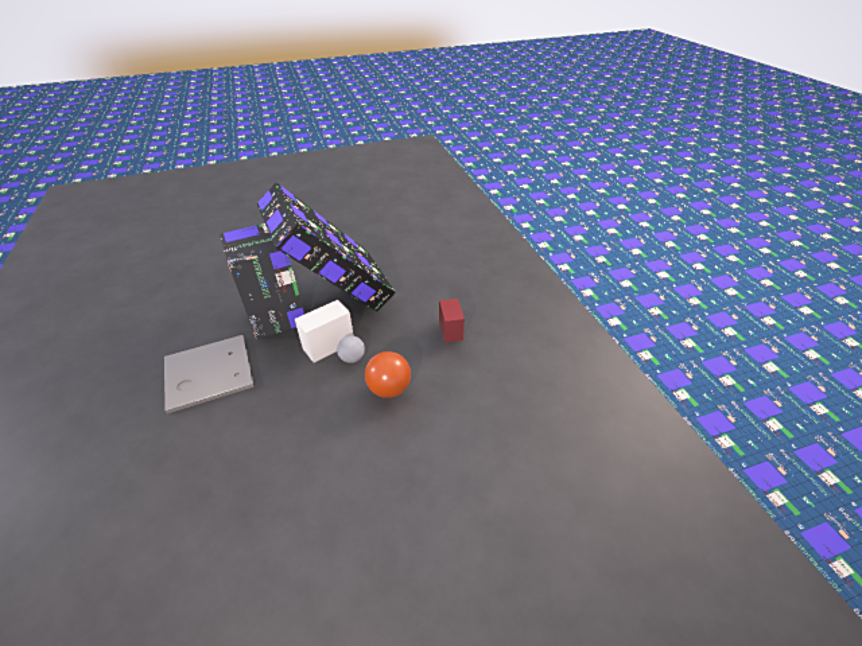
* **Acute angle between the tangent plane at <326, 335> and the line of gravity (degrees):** 0
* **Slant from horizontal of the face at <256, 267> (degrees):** 90
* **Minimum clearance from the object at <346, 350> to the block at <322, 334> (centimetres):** 0.9
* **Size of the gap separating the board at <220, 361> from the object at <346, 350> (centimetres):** 13.3
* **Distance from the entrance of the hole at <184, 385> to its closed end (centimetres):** 0.3
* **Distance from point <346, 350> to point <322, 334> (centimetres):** 4.7
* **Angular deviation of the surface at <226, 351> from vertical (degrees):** 89
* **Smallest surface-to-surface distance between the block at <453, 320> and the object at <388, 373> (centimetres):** 9.6
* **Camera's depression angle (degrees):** 43
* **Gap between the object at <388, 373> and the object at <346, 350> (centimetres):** 3.5
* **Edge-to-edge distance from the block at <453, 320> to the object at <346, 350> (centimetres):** 13.1
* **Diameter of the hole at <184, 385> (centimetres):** 2.2
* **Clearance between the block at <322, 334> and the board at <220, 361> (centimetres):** 8.5
